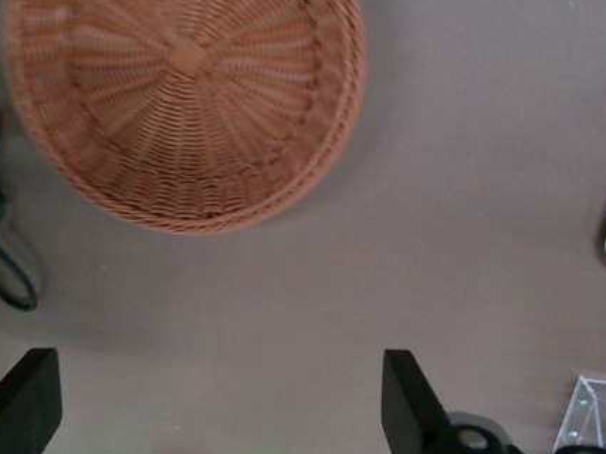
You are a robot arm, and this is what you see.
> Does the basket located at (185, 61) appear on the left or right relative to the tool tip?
left
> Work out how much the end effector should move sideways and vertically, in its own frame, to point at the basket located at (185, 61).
left by 6cm and up by 10cm
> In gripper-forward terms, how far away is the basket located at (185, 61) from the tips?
approximately 33cm
